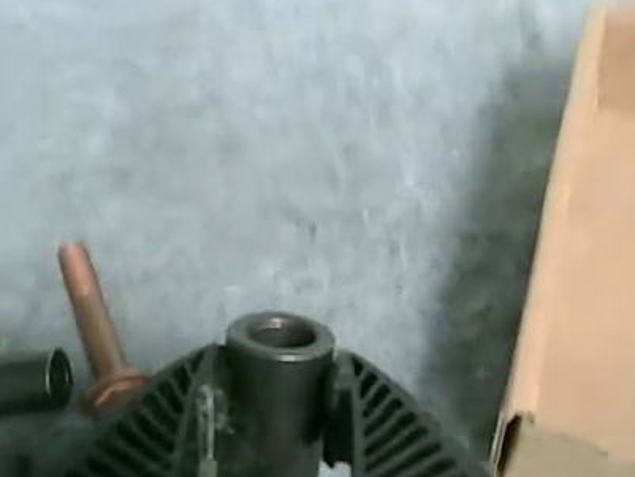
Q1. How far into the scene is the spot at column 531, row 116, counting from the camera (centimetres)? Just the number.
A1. 26.8

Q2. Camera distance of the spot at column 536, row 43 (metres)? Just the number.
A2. 0.293

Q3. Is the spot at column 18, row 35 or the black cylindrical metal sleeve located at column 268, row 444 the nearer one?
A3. black cylindrical metal sleeve located at column 268, row 444

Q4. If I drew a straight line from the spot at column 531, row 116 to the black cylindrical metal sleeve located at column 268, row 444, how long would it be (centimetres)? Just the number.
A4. 18.9

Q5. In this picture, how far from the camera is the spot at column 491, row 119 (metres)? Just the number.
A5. 0.269

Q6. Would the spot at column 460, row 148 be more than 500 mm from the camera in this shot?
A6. no

